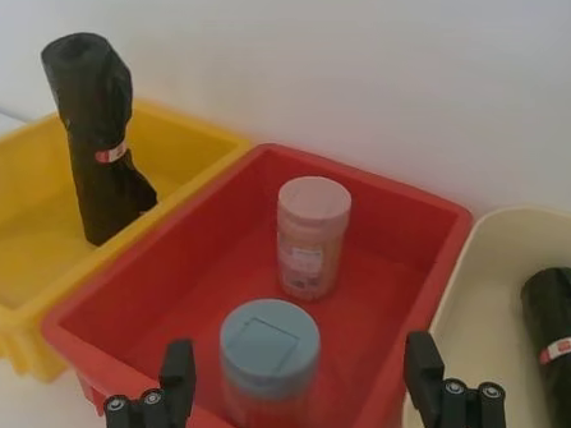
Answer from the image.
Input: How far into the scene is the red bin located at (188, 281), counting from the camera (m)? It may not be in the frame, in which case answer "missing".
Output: 0.370
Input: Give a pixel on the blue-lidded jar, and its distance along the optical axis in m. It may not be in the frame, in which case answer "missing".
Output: (268, 344), 0.241 m
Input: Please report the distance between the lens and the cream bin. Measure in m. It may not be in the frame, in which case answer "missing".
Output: 0.373
